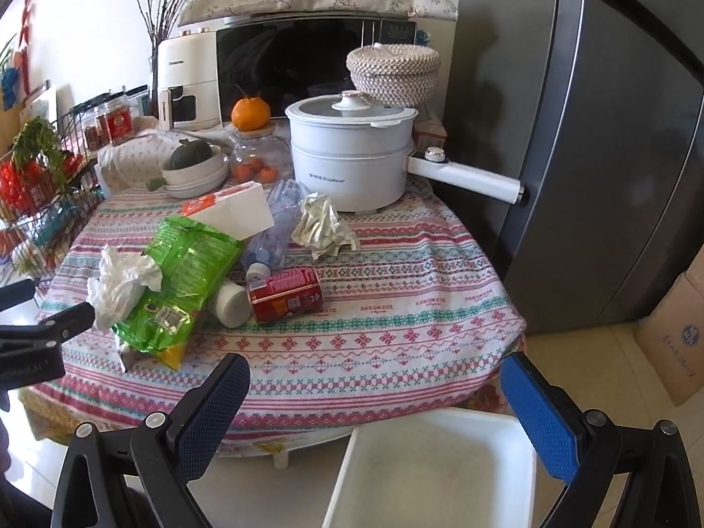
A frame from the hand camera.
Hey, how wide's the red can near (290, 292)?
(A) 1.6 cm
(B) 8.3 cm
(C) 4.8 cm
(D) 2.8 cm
(C)

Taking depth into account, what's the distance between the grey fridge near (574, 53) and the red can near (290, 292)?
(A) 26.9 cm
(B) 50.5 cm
(B)

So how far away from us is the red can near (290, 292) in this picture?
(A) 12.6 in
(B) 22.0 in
(A)

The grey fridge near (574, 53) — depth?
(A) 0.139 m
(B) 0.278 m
(B)

